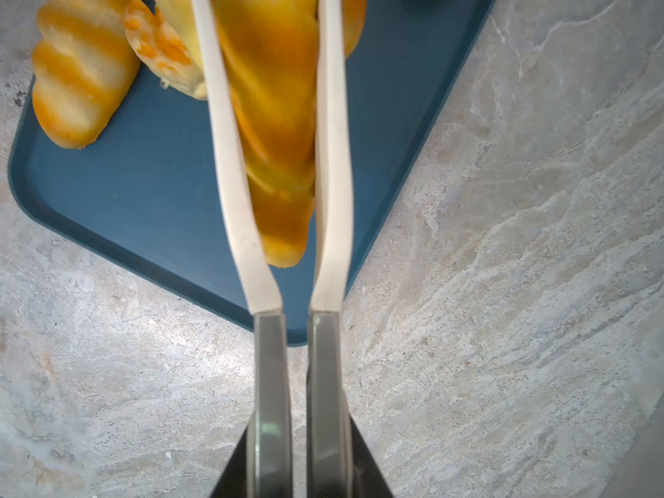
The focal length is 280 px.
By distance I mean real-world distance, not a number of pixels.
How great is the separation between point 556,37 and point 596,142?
0.266ft

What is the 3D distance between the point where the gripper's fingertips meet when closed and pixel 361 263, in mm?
145

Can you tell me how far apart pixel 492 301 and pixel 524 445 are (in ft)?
0.440

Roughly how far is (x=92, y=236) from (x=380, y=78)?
25.2 centimetres

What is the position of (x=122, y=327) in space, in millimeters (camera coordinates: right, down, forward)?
(-180, 62, 212)

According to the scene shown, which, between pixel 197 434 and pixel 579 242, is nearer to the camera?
pixel 197 434

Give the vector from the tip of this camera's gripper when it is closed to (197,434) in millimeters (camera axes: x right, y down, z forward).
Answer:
(-108, 100, 139)

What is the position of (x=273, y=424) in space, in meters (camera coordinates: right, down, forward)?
(-0.014, 0.039, 0.062)

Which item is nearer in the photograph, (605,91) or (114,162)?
(114,162)

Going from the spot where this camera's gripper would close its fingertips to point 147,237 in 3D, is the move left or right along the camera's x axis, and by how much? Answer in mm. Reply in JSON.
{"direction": "left", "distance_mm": 136}

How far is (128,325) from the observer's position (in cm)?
21.3

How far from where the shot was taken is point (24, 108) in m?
0.180

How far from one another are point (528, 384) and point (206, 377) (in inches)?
11.23

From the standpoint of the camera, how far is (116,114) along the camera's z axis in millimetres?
199

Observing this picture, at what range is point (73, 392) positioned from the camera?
21.0 cm

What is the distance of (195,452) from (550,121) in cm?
39.4

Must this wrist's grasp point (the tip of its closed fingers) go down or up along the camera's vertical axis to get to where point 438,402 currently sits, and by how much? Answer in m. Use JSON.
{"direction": "down", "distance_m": 0.073}

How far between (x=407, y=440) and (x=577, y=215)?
0.228 m

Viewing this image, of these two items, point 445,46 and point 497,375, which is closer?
point 445,46

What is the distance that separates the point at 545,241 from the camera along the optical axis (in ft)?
0.846

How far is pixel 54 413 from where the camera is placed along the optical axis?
0.208 m

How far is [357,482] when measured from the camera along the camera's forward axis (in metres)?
0.062

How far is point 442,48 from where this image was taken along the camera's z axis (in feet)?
0.750

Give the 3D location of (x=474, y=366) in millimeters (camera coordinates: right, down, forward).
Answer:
(123, 98, 259)

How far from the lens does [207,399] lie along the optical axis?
0.227m
